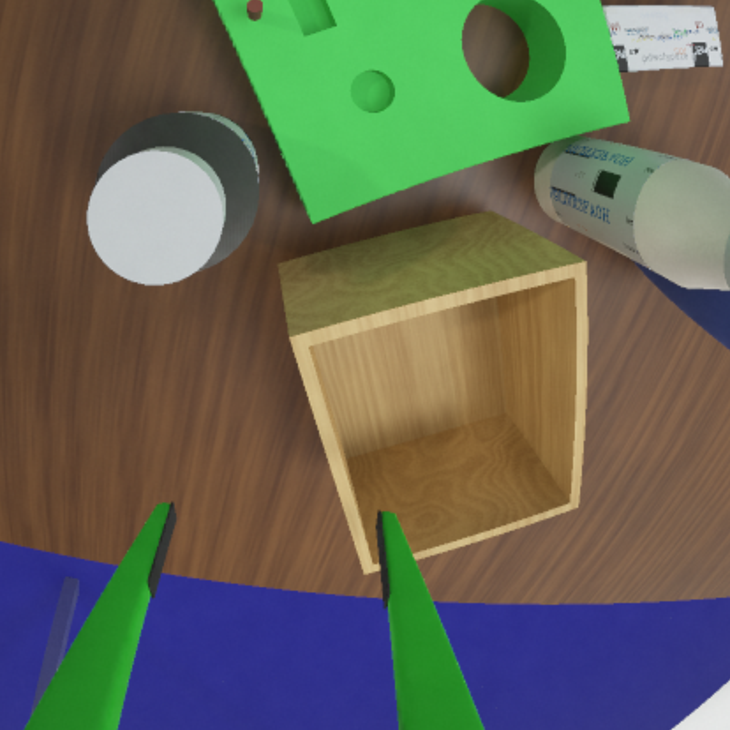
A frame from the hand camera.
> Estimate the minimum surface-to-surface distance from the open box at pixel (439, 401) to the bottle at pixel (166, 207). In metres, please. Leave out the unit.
0.030
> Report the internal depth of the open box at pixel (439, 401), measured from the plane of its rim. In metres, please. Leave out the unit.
0.074
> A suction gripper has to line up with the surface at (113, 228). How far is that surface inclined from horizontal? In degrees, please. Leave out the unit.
0
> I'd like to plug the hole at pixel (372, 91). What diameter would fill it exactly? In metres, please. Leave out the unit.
0.016
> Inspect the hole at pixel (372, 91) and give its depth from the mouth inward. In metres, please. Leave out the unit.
0.008
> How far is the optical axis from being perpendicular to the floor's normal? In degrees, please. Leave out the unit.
61
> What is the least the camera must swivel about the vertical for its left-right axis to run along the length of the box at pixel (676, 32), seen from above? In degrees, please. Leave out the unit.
15
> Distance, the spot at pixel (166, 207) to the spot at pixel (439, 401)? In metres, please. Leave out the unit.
0.191
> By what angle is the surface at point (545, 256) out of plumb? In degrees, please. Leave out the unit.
0
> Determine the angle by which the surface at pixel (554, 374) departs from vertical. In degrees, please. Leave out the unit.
0
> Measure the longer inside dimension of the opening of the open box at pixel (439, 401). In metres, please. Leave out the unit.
0.104
